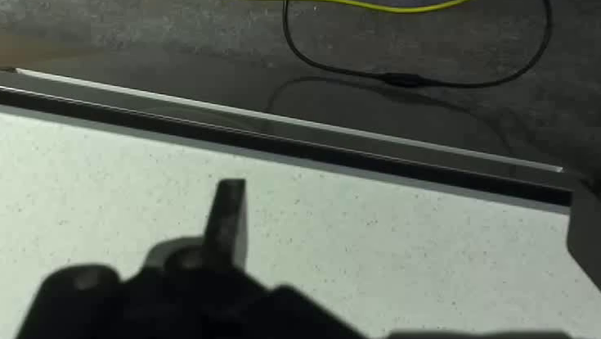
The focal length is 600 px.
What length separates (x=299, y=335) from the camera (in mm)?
91

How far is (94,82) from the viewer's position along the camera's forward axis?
59.6 cm

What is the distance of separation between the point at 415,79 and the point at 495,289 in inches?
36.05

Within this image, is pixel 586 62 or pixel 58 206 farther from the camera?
pixel 586 62

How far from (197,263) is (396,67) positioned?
1.257m

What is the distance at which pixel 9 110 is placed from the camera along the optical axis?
0.436 metres

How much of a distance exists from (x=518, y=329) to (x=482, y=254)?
65 millimetres

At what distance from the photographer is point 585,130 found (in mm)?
1360

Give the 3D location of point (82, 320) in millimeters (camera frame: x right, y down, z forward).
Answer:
(-36, 24, 100)

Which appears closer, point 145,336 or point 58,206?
point 145,336

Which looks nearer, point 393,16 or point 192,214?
point 192,214

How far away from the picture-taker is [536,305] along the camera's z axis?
46.0 centimetres

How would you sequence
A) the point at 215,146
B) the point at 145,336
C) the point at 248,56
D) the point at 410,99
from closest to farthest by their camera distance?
the point at 145,336, the point at 215,146, the point at 410,99, the point at 248,56

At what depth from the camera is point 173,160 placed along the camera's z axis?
1.427 feet

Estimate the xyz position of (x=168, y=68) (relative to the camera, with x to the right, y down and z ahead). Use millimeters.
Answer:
(-204, -155, 908)

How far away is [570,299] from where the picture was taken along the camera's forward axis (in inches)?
18.05

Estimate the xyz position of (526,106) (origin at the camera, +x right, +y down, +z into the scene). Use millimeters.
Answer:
(505, -141, 1348)

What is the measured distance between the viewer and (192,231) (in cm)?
45.0

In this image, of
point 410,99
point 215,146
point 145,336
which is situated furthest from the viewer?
point 410,99

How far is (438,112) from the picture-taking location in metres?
1.110

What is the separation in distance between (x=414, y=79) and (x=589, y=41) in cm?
39.0

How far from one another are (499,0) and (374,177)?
99.6 cm

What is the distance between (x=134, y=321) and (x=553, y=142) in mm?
1395
